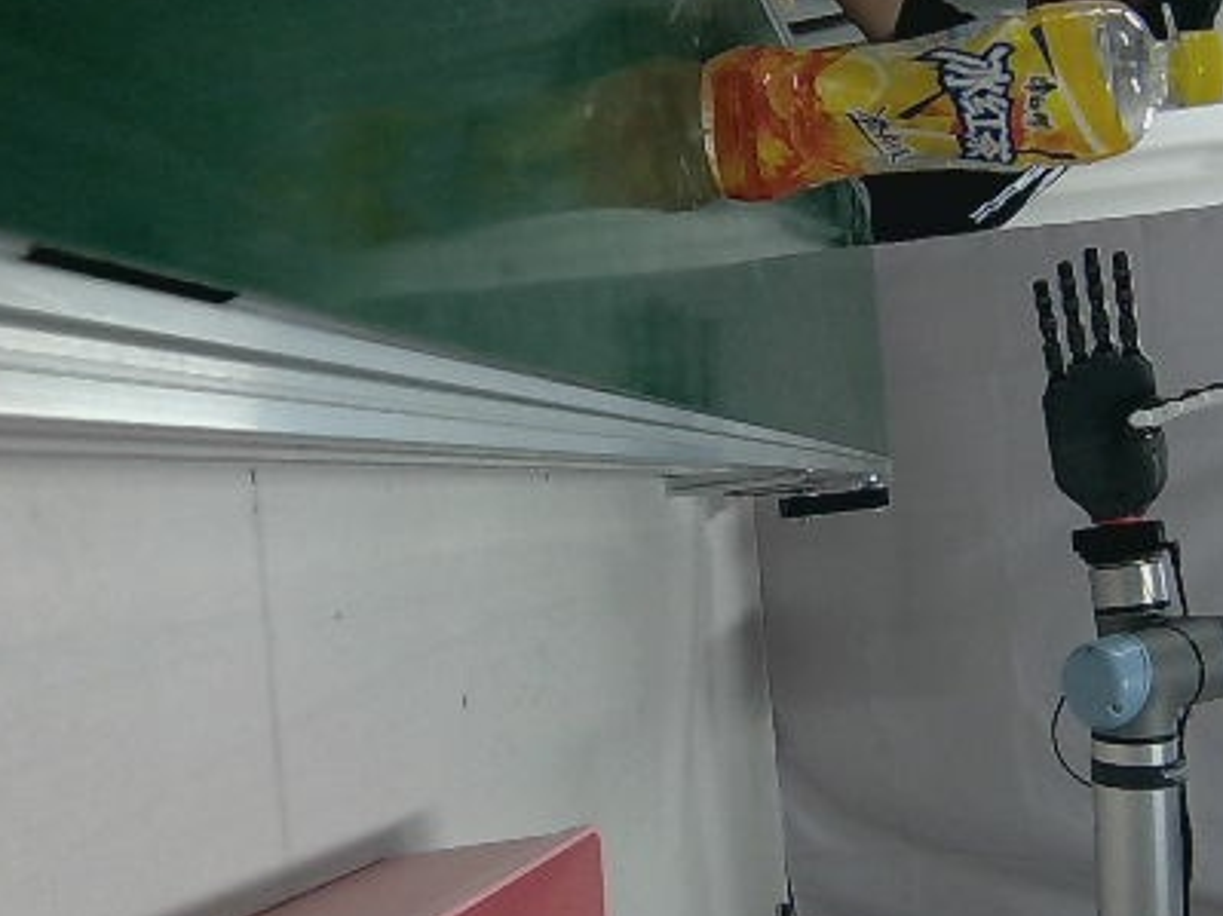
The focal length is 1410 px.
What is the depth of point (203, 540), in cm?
55.5
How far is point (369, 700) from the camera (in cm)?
68.2
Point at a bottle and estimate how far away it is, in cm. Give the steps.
Pixel: (1052, 84)
Opposite edges: (956, 27), (975, 167)
Apparent size = √((975 − 956)² + (167 − 27)²) = 141 px
Actual size ≈ 5.9 cm
Depth = focal length × actual size ÷ apparent size = 1410 × 5.9 ÷ 141 = 59.0 cm
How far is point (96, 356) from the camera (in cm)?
18.0
